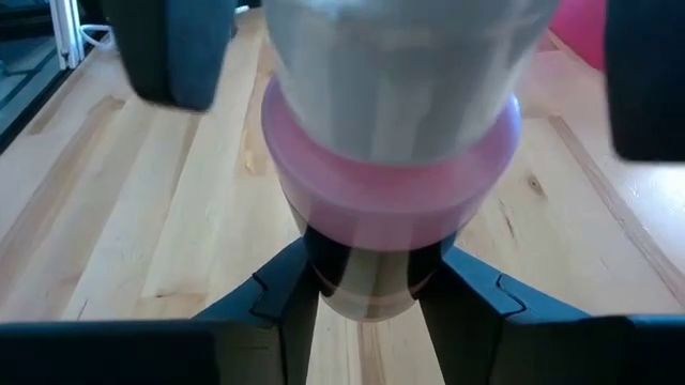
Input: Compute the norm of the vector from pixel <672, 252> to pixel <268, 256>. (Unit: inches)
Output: 9.2in
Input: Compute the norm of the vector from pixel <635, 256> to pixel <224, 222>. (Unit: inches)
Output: 9.9in
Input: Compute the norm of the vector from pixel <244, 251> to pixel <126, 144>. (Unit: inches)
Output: 6.9in
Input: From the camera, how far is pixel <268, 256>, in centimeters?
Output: 22.0cm
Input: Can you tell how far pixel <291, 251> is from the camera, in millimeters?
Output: 90mm
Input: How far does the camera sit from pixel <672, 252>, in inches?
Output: 7.6in
